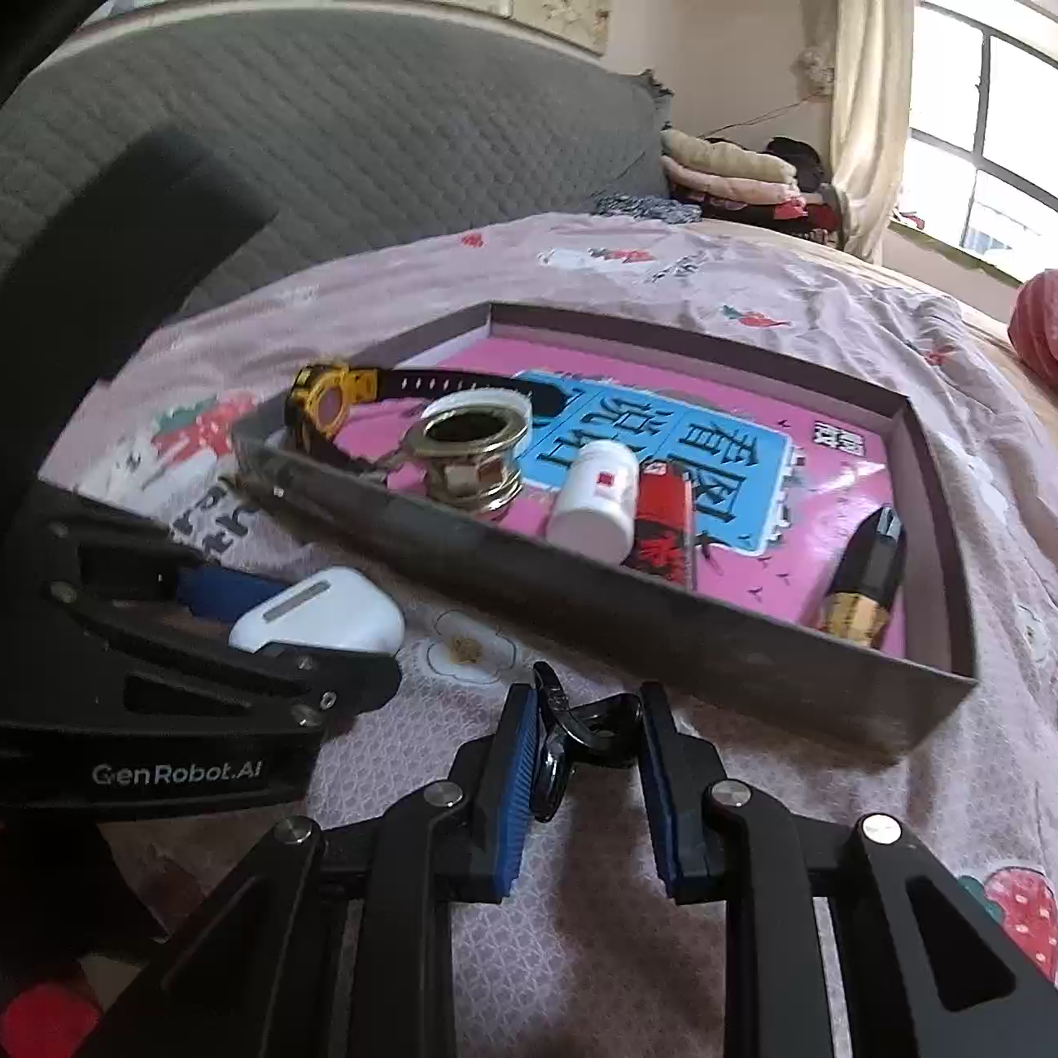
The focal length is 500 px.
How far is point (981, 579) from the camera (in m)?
0.182
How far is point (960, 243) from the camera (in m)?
2.035
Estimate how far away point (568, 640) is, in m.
0.153
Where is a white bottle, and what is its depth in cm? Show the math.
Position in the image: (591, 519)
Endpoints: (563, 485), (635, 510)
Size in the image = √((635 − 563)² + (510 − 485)²) = 76 px
True size ≈ 2.4 cm
Distance = focal length × true size / size in the image = 500 × 2.4 / 76 = 15.8 cm
